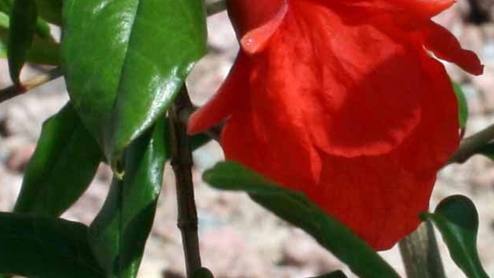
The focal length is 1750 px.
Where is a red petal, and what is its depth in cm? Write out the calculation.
Pixel: (222, 98)
Edges: (194, 133), (248, 65)
Size in the image = sqrt((248 - 194)^2 + (133 - 65)^2) = 87 px
True size: about 1.3 cm
Depth = focal length * true size / size in the image = 1750 * 1.3 / 87 = 26.1 cm
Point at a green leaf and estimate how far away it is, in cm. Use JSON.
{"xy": [133, 15], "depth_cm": 24.6}
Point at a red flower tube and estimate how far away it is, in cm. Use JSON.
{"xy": [331, 72], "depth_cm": 26.1}
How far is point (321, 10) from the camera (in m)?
0.26
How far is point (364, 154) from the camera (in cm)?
26.2
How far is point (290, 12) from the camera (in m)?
0.26
